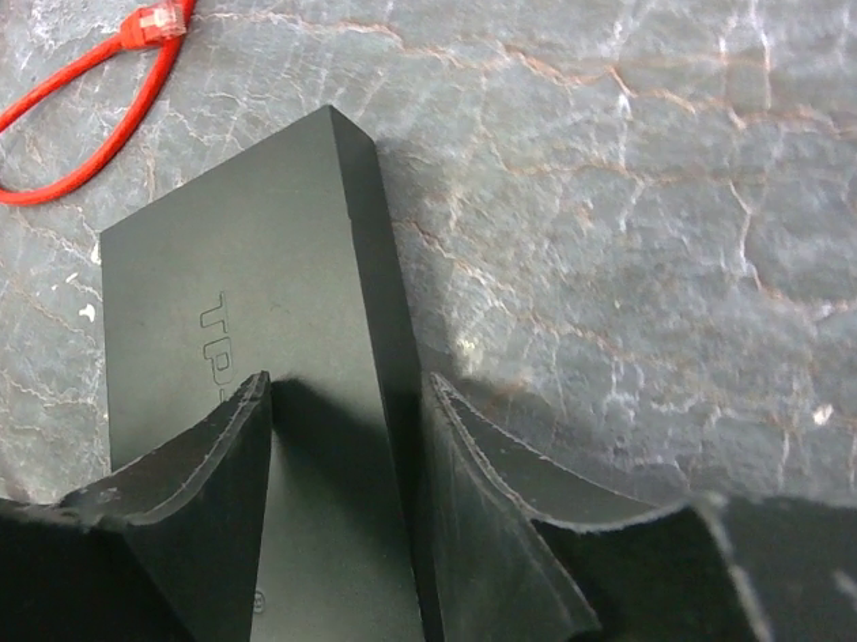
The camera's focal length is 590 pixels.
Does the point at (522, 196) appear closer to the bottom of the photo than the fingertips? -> No.
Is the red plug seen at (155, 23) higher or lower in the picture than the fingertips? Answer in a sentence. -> In the picture, the red plug seen at (155, 23) appears higher than the fingertips.
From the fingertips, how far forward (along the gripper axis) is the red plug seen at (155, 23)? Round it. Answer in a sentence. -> The forward offset of the red plug seen at (155, 23) from the gripper's fingertips along the gripper's pointing direction is 16 cm.
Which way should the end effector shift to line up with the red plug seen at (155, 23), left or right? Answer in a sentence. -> Relative to the end effector, the red plug seen at (155, 23) falls on the left.
